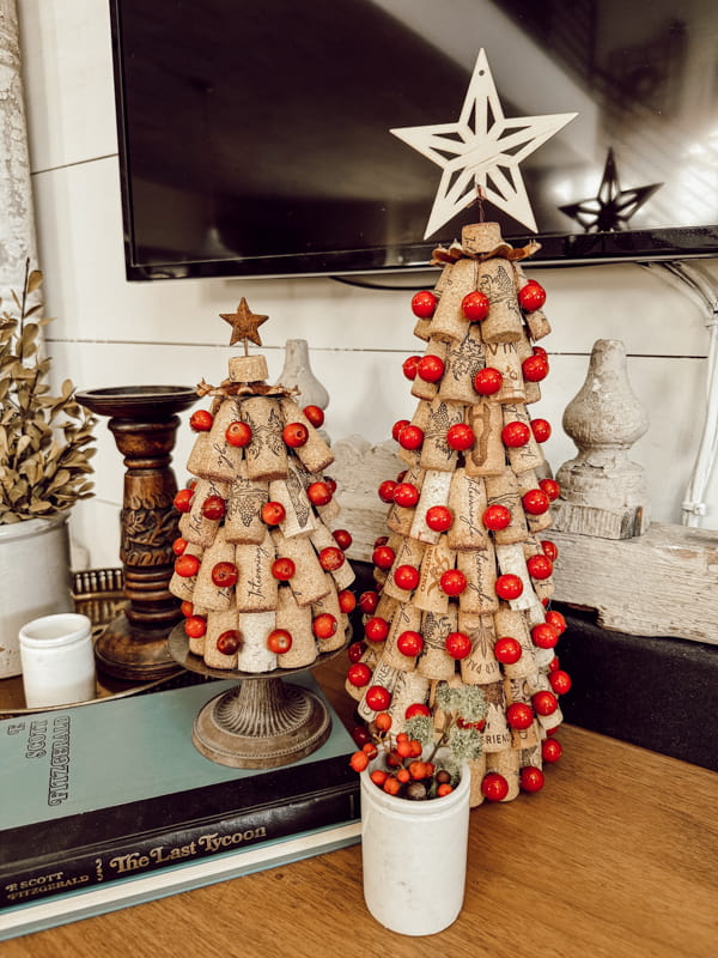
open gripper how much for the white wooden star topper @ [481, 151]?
0.104 m
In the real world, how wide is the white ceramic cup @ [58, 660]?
0.044 m
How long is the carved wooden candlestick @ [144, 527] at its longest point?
0.191 m
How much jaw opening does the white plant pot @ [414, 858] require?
0.059 m
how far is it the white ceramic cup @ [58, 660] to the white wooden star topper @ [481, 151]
0.406 m
